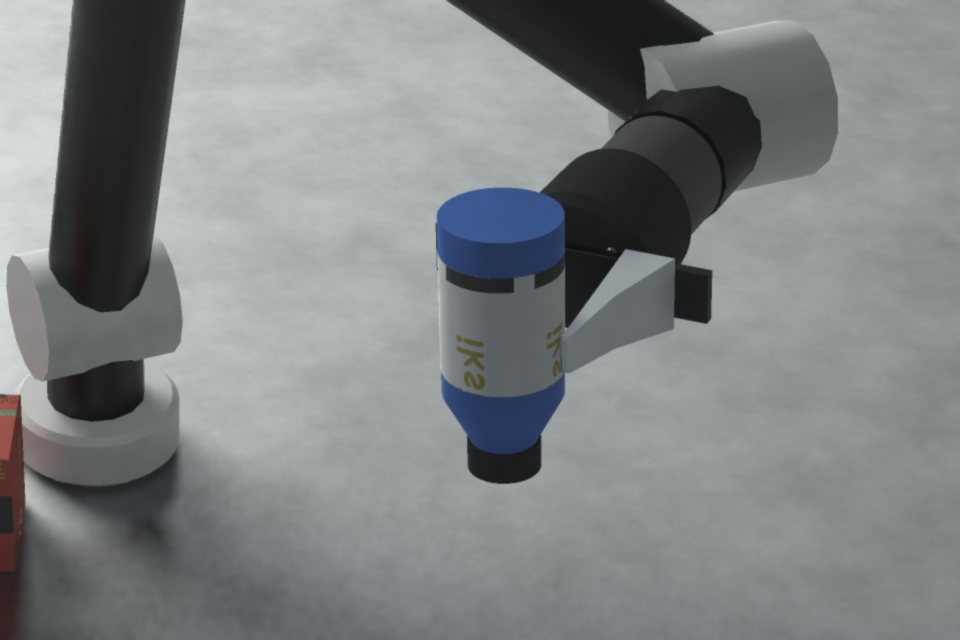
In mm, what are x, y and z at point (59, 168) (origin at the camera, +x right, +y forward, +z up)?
(-229, 1476, 82)

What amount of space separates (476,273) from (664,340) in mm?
734

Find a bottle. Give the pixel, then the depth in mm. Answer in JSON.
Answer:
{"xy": [501, 324], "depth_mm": 1038}

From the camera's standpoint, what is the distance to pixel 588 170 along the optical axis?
1135 mm

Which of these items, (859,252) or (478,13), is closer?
(478,13)

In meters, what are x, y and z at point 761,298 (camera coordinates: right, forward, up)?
(0.187, 1.803, 0.014)

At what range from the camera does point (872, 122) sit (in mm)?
2018

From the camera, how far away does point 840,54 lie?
210.8cm

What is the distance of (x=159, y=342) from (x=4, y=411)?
10.3cm

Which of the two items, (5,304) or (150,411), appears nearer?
(150,411)

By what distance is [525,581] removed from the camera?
1537 millimetres

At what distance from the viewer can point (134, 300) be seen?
5.069ft

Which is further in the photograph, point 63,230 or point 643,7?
point 63,230

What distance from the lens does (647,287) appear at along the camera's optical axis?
3.578ft

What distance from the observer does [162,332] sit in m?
1.560

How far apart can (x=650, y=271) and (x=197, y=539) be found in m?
0.537

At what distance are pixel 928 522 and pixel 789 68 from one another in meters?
0.451

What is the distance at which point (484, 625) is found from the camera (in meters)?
1.502
